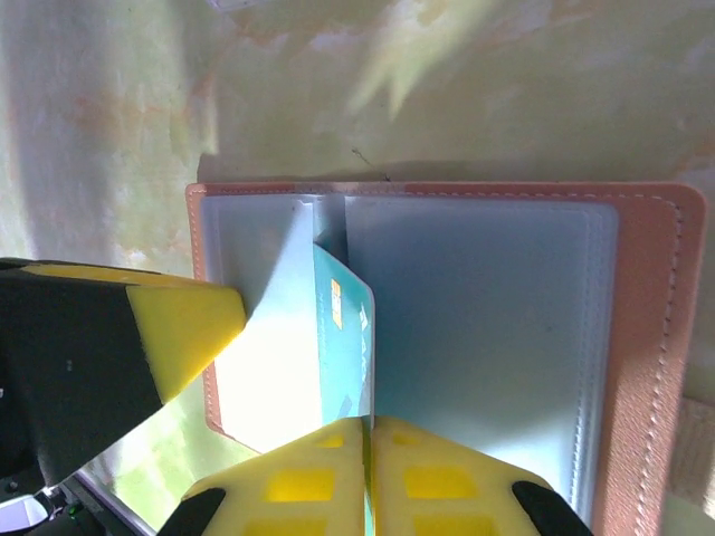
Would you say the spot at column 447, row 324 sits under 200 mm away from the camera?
yes

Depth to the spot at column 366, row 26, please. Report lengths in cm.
about 10.9 cm

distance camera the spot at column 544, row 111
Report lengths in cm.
about 8.8 cm

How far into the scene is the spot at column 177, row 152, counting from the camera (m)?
about 0.173 m

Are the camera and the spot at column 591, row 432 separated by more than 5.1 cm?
yes

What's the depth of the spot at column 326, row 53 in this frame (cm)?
about 11.8 cm

